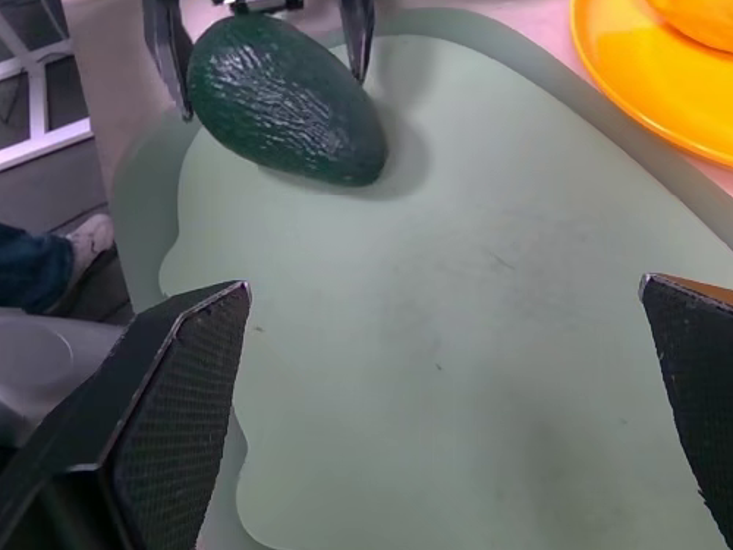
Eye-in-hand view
Of the cutting board @ (x=518, y=398) and the avocado @ (x=285, y=99), the one sitting further away is the avocado.
Measured from the camera, the surface at (x=491, y=157) is 0.24 m away.
The z-distance from the camera to the surface at (x=299, y=128) is 0.22 m.
